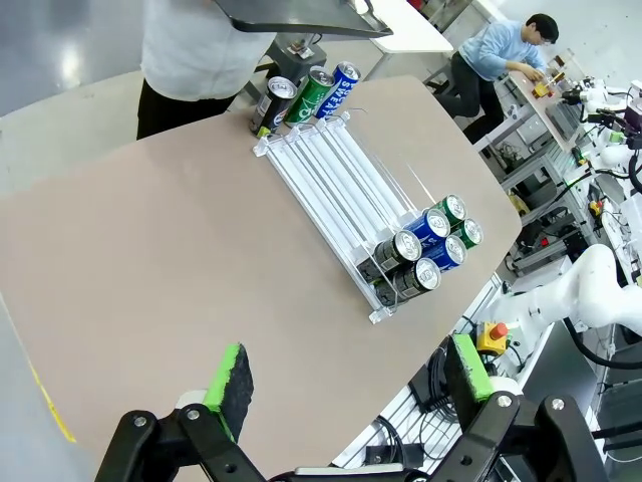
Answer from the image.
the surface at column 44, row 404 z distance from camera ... 34.1 cm
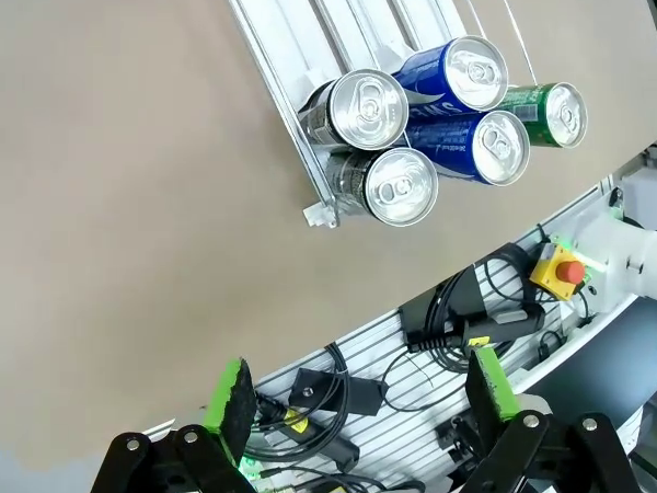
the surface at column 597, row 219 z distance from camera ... 63.8 cm
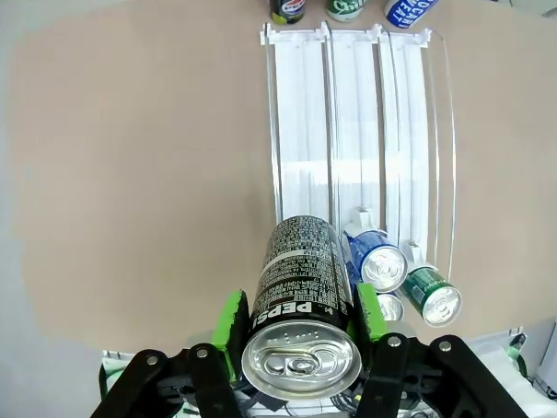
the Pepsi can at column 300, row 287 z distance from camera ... 14.0 cm
